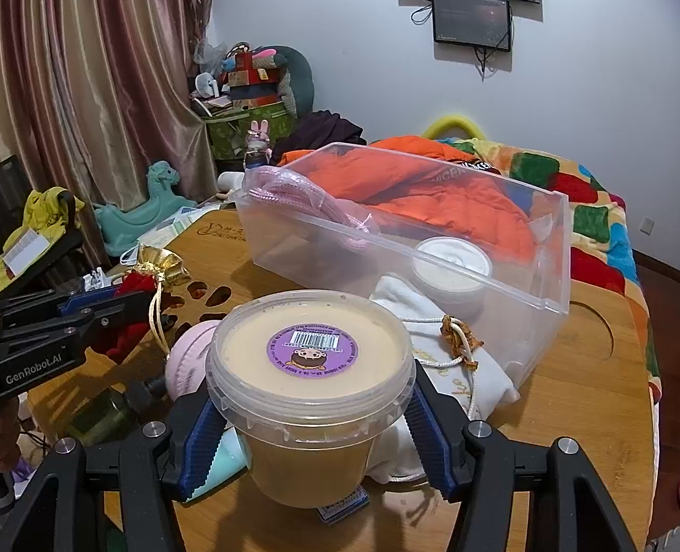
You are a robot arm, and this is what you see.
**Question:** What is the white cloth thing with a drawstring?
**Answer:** A drawstring pouch

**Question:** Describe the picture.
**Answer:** In a cluttered bedroom, black gripper jaws hold a tub of beige contents above a wooden table with a clear plastic bin, pouches and other items, with a bed covered in colorful fabric behind.

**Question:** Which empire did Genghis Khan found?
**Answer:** The Mongol Empire

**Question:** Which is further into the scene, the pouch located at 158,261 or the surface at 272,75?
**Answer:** The surface at 272,75 lies farther out.

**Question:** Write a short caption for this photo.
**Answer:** A robot gripper holds a lidded plastic tub over a cluttered wooden table.

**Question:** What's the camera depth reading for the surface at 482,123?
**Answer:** Close to 1467 mm.

